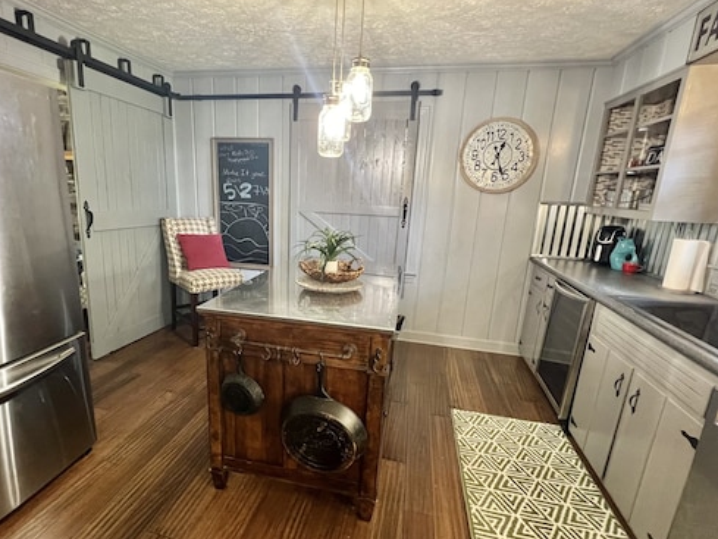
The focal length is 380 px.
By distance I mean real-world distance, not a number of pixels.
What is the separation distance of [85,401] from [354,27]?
9.17ft

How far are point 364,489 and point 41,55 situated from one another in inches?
132

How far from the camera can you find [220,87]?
377 cm

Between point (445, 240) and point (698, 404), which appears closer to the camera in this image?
point (698, 404)

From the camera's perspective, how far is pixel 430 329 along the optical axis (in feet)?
12.5

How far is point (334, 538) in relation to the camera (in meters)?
1.58

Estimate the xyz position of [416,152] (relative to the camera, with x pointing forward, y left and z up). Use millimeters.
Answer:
(3566, -489, 1040)

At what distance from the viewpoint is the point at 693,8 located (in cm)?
231

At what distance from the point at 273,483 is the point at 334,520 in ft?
1.21

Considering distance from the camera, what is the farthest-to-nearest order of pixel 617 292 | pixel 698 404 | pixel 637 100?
pixel 637 100
pixel 617 292
pixel 698 404

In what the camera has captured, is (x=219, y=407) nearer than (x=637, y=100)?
Yes

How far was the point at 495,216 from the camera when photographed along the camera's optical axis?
357cm

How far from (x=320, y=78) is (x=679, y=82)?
2.58m

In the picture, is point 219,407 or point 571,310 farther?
point 571,310

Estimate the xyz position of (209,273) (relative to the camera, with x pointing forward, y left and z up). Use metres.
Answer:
(3.48, 1.41, -0.05)

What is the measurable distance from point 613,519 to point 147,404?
267cm

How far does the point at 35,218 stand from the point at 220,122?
261 cm

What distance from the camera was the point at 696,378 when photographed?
4.75 ft

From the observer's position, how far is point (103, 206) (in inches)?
118

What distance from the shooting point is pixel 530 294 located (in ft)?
11.5

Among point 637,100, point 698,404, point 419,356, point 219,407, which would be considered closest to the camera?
point 698,404

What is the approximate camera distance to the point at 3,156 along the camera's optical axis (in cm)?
139

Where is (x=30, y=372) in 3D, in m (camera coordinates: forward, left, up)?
(1.51, 1.41, -0.44)
